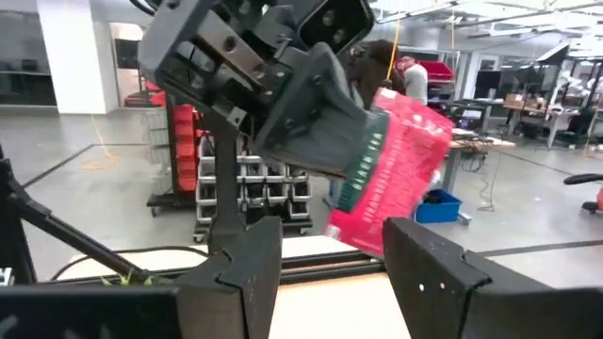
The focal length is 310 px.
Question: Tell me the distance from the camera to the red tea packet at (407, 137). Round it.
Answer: 6 in

